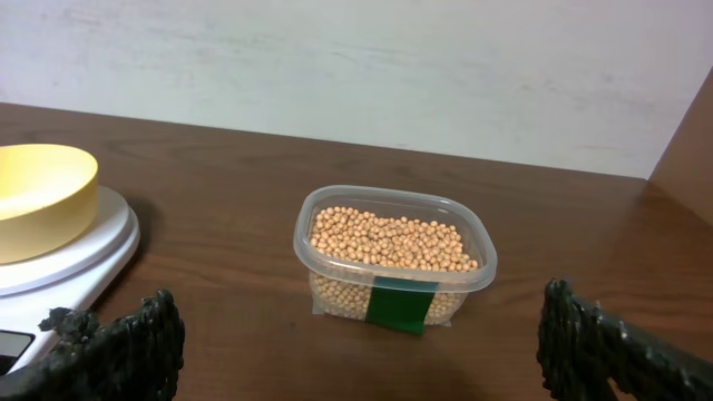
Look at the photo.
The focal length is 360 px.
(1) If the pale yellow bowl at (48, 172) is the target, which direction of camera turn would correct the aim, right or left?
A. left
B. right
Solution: A.
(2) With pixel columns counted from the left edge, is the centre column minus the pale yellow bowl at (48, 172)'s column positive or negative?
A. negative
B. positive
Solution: B.
